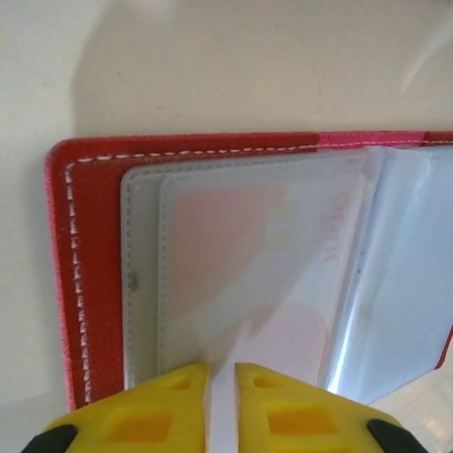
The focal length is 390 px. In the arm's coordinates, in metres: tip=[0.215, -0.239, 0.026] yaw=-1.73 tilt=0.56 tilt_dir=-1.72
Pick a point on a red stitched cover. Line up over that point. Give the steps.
Red stitched cover: pixel (86, 169)
Where the gripper would land: (210, 368)
Gap right in the picture ~ -0.022 m
Gap up in the picture ~ 0.054 m
Picture right, in the arm's axes = (cos(yaw), sin(yaw)) = (cos(-1.73), sin(-1.73)) = (-0.159, -0.987)
Picture up, in the arm's axes = (-sin(yaw), cos(yaw)) = (0.987, -0.159)
Move = gap right * picture right + gap up * picture up = -0.022 * (-0.159, -0.987) + 0.054 * (0.987, -0.159) = (0.057, 0.013) m
Goal = tip + move = (0.215, -0.239) + (0.057, 0.013) = (0.272, -0.226) m
Distance to move = sqrt(0.057**2 + 0.013**2) = 0.058 m
Lined up to begin with (within 0.02 m)? 0.058 >= 0.02, so no
